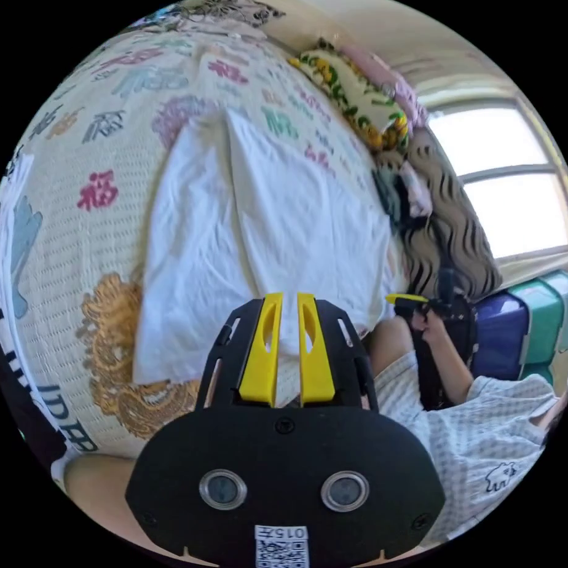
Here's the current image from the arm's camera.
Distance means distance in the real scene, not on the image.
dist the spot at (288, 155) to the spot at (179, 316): 33.4 cm.
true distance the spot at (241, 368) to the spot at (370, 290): 42.8 cm.
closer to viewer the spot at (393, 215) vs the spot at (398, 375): The spot at (398, 375).
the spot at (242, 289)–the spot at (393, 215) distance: 86.5 cm.
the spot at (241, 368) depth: 6.9 cm.
